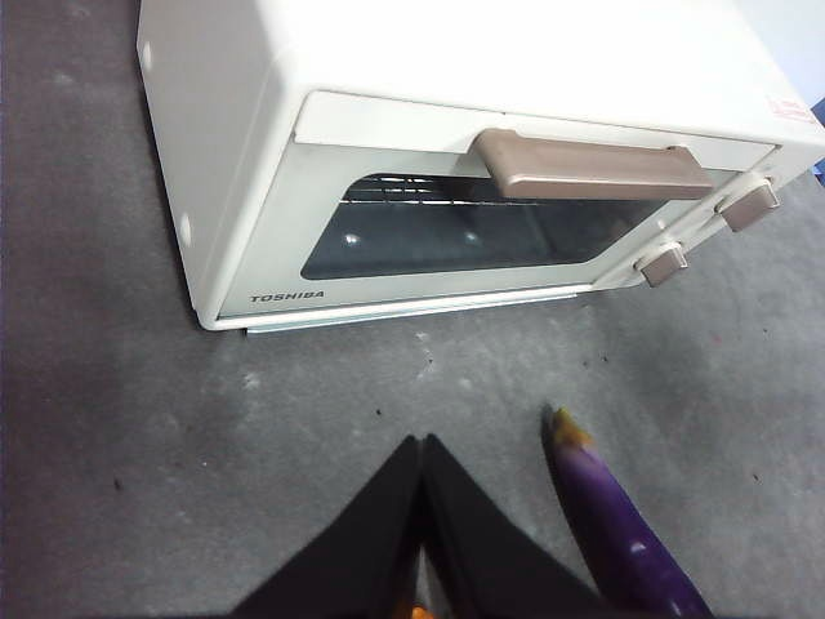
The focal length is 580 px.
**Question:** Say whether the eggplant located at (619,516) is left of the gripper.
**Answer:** Nope.

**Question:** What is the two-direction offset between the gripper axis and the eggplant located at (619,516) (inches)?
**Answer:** Right 4.8 in, then down 6.9 in.

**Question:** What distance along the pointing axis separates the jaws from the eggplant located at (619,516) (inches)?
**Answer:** 7.5 in.

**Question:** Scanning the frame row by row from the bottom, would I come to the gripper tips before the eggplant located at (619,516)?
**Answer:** Nope.

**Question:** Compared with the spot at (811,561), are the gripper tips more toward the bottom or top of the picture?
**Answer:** Top.

